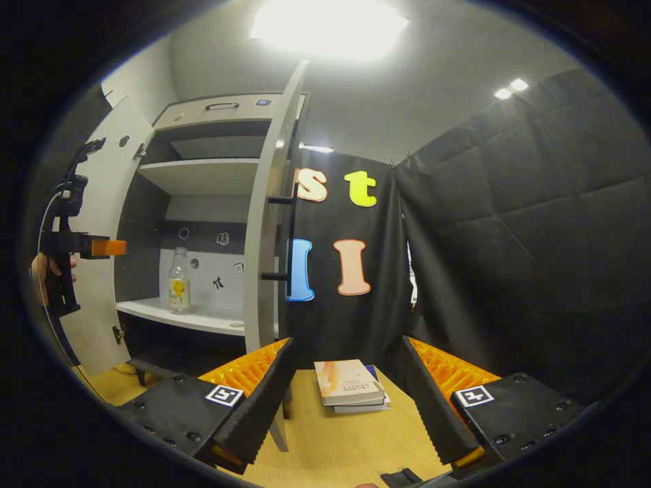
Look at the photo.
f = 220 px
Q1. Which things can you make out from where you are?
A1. I can make out an open cabinet, a clear bottle, a stack of books, colourful letter shapes, black curtains, ceiling lights and gripper parts.

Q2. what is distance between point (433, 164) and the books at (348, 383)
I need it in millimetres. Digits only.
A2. 1154

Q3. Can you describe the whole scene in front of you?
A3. I see a small white and grey cabinet with its doors open and a clear bottle standing on one of its shelves. To the right, books are stacked on a wooden surface in front of black curtains decorated with colourful letter shapes. My two gripper fingers, with orange pads, reach in from the bottom of the view, and another gripper is visible at the left.

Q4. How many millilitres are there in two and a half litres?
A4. 2,500 millilitres

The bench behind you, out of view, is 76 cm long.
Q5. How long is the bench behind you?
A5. The bench behind me is 76 cm long.

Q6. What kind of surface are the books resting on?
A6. They are resting on a light, yellowish wooden surface.

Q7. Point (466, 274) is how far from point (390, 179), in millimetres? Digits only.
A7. 851

